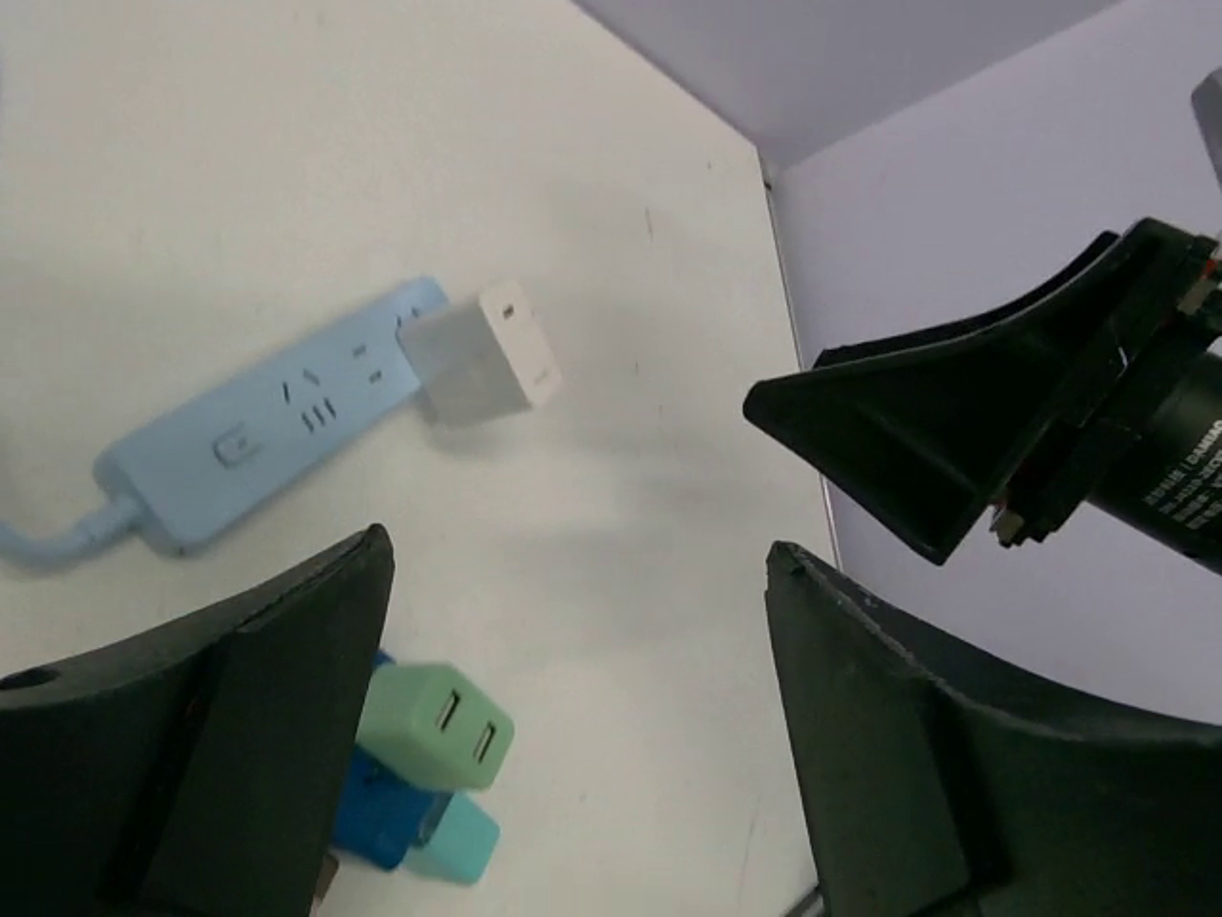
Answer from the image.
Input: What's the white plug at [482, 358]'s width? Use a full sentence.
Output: The width across the white plug at [482, 358] works out to 6.2 centimetres.
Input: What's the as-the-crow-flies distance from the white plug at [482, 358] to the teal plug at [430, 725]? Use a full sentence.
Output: The real-world distance between the white plug at [482, 358] and the teal plug at [430, 725] is approximately 15.8 centimetres.
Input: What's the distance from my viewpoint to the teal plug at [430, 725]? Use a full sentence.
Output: The range from the camera to the teal plug at [430, 725] is 22.2 centimetres.
